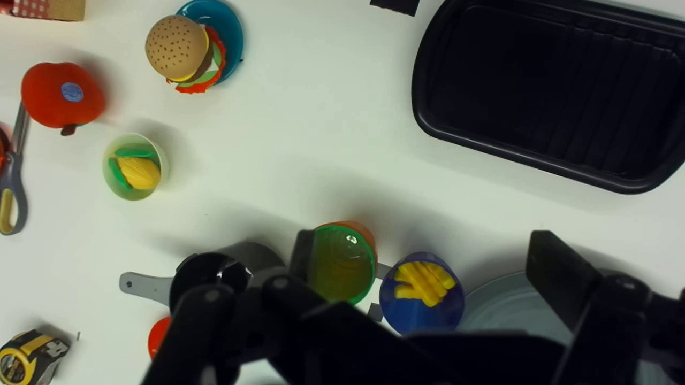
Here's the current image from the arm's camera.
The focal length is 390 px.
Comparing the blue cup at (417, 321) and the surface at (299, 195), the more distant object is the surface at (299, 195).
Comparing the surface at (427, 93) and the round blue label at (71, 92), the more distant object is the round blue label at (71, 92).
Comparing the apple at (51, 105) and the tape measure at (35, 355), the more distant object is the tape measure.
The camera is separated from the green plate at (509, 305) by 39.2 cm.
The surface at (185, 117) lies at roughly 47.4 cm from the camera.
